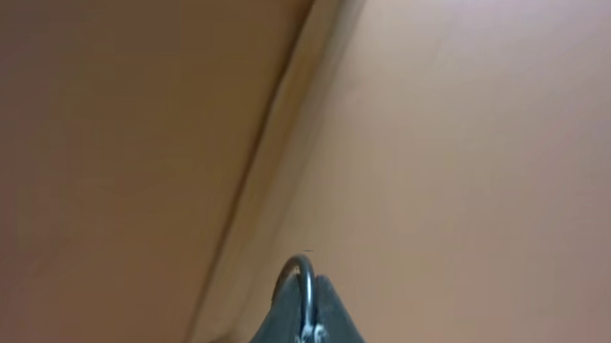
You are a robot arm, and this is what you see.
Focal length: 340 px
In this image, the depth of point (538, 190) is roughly 37.6 cm.
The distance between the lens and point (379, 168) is 49.6 cm.
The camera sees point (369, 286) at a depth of 50.6 cm.
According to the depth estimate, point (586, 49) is 35.1 cm from the camera.
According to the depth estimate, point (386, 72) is 49.0 cm from the camera.
